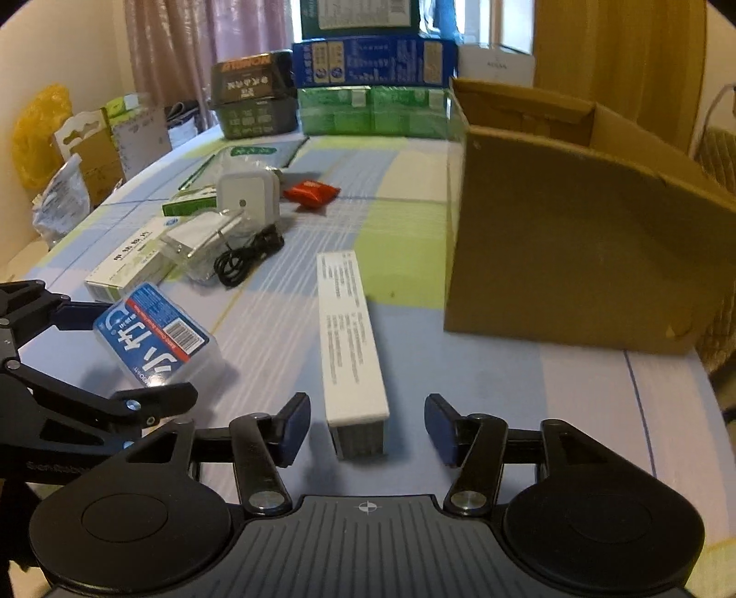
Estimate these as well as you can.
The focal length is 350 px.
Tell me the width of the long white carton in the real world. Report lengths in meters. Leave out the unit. 0.026
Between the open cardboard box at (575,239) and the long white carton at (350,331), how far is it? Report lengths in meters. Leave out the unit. 0.130
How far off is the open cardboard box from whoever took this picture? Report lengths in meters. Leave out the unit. 0.155
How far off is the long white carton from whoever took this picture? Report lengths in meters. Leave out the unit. 0.172
